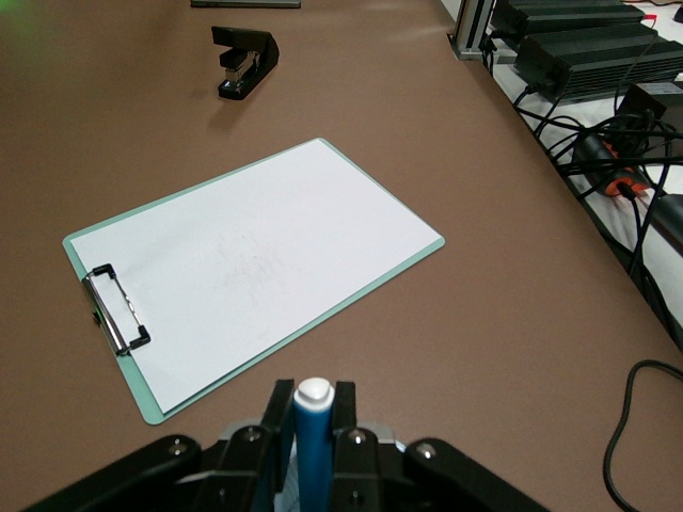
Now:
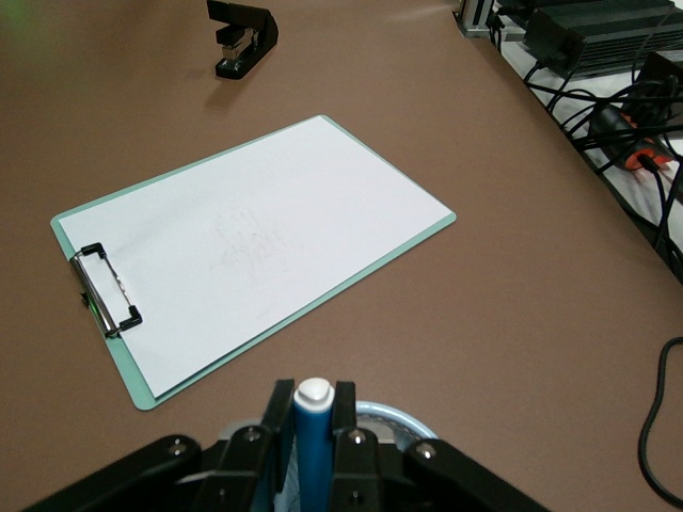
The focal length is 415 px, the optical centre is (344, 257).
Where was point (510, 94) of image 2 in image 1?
[500, 119]
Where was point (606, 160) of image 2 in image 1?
[588, 186]
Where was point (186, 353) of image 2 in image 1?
[191, 371]
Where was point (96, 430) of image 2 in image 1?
[109, 443]
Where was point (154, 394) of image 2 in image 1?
[162, 409]
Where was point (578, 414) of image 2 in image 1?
[551, 431]
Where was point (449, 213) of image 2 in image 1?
[439, 238]
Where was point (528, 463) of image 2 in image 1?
[503, 476]
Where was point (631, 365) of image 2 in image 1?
[601, 385]
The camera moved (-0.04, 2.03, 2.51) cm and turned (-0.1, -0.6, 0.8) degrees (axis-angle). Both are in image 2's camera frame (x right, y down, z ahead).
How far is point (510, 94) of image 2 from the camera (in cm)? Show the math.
In image 1: (500, 119)
Lens distortion: small
Corrected for the turn = (500, 119) rotated by (0.1, 0.6, -0.8) degrees = (503, 115)
Shift in y = 115 - 94 = 21 px
Pixels from centre = 115 - 257 = -142 px
Depth = (focal length * move down - pixels from centre * move ahead) / shift = (415 * 2.03 - (-142) * 2.51) / 21 = (842.45 - (-356.42)) / 21 = 1198.87 / 21 = 57.1 cm
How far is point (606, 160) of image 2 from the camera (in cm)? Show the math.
In image 1: (588, 186)
Lens distortion: small
Corrected for the turn = (588, 186) rotated by (0.1, 0.6, -0.8) degrees = (593, 181)
Shift in y = 181 - 160 = 21 px
Pixels from centre = 181 - 257 = -76 px
Depth = (focal length * move down - pixels from centre * move ahead) / shift = (415 * 2.03 - (-76) * 2.51) / 21 = (842.45 - (-190.76)) / 21 = 1033.21 / 21 = 49.2 cm
